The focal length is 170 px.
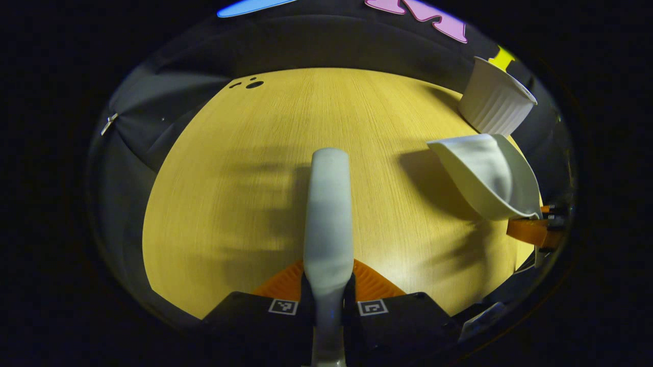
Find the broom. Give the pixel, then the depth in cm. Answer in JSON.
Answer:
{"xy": [329, 214], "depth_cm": 11.5}

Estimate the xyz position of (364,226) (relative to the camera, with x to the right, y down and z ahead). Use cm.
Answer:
(4.3, 5.1, 17.4)

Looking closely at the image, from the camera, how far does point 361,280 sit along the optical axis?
0.096 metres

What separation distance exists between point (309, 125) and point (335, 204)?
0.196 metres

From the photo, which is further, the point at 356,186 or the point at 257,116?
the point at 257,116

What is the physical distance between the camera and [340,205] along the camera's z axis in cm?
11.9

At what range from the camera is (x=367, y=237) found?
6.59 inches

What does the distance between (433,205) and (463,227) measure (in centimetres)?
6.5

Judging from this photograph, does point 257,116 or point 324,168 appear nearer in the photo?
point 324,168

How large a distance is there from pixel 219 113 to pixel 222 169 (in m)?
0.217

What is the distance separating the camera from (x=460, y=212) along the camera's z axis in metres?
0.175

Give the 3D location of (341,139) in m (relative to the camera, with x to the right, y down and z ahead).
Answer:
(0.024, -0.081, 0.240)

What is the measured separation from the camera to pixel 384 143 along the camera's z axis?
0.774ft

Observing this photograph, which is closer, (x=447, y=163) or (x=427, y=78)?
(x=447, y=163)

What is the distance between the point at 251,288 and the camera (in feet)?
0.440

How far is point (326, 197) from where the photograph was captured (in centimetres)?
12.2

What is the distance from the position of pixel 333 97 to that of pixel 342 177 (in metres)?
0.274

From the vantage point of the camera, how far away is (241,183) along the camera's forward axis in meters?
0.203
